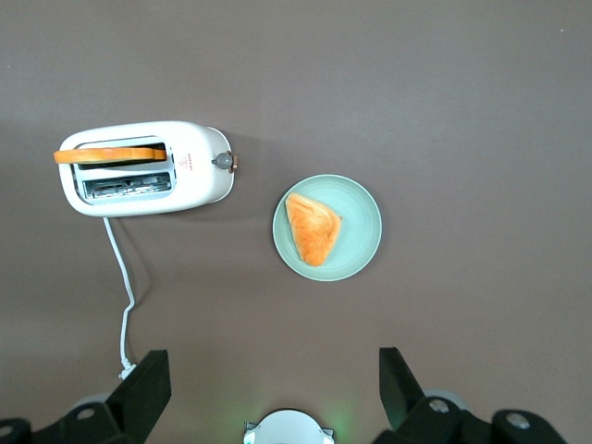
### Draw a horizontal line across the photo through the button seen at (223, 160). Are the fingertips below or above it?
below

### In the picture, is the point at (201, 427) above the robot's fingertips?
no

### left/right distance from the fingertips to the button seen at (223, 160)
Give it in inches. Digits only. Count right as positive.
-4.1

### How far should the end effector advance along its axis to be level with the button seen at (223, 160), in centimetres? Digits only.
38.0

